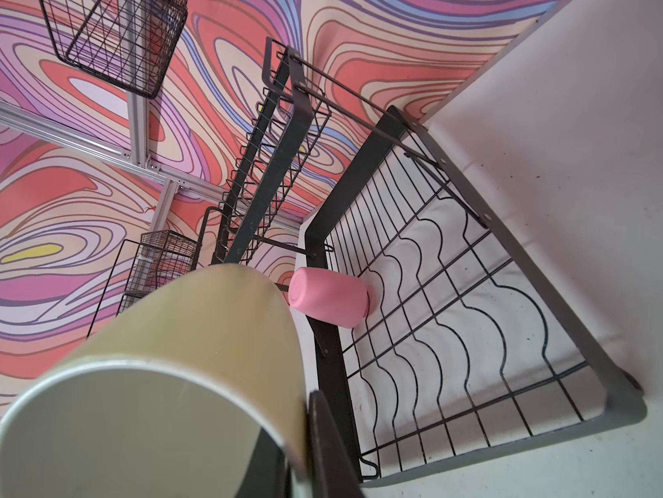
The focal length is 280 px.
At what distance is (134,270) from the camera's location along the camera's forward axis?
57.9 centimetres

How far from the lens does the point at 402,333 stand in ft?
1.199

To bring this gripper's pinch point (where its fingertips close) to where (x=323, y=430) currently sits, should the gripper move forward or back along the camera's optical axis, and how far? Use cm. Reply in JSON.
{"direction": "back", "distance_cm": 2.0}

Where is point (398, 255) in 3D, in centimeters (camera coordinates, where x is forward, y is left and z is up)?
(41.0, -9.0, -0.9)

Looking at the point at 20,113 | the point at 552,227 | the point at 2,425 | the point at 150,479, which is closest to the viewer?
the point at 2,425

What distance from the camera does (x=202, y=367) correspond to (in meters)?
0.063

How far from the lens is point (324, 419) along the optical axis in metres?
0.079

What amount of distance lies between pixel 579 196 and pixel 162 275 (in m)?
0.711

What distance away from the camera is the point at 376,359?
391 mm

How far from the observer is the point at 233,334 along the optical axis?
8.0 cm

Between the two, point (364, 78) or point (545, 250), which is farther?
point (364, 78)

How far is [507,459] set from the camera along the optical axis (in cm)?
26.5

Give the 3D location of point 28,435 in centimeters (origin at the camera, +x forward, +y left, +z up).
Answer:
(6.4, 8.1, -4.7)

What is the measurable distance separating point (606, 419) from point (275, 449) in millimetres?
203

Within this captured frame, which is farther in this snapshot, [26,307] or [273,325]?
[26,307]

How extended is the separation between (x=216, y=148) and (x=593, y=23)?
0.613m

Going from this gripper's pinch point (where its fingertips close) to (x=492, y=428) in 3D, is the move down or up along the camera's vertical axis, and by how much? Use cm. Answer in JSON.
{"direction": "down", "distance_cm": 9.4}

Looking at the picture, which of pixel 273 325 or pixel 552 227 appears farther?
pixel 552 227

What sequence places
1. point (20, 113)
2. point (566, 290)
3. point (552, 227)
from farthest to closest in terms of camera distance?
point (20, 113)
point (552, 227)
point (566, 290)

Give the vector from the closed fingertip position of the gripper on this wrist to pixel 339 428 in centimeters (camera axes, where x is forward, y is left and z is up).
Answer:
(28.2, -2.3, -17.2)

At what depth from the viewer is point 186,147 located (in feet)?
2.061

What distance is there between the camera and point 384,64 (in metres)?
0.441

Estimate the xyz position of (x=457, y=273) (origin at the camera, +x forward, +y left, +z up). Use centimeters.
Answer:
(32.4, -13.3, -2.5)

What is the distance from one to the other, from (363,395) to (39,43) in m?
0.770

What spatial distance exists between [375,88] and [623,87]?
29.2 cm

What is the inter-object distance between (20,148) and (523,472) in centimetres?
98.3

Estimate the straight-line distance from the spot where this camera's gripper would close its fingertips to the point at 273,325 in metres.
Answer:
0.026
